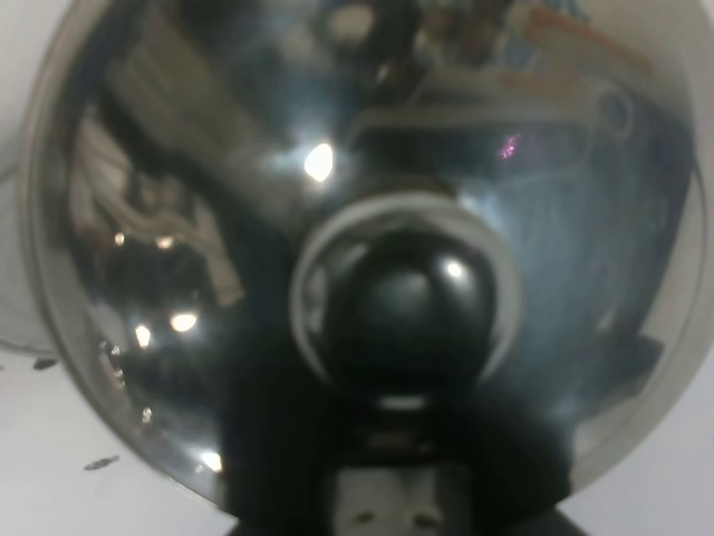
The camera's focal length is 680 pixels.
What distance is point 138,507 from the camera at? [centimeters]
roughly 37.5 cm

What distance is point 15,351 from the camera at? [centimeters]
roughly 23.0 cm

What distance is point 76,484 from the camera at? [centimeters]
roughly 32.3 cm

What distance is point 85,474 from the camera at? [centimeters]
roughly 32.0 cm

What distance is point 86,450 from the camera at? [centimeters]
roughly 30.5 cm

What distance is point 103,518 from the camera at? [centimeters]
roughly 36.4 cm

